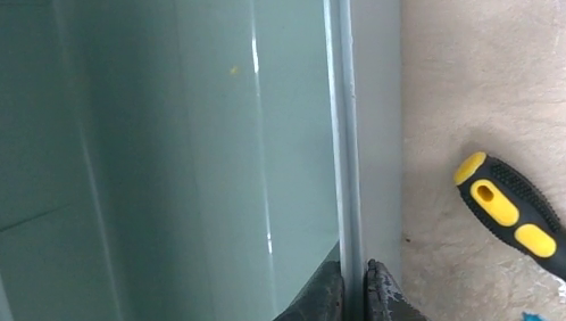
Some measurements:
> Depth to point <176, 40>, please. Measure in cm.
Its depth is about 24.8 cm.
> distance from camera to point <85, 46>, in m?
Roughly 0.252 m from the viewpoint.
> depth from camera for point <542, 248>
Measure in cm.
I'd estimate 18.4 cm.
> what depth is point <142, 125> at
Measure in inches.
About 10.3 in from the camera.
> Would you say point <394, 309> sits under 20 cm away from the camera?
yes
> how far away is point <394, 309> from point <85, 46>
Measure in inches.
Somewhere around 8.2 in.
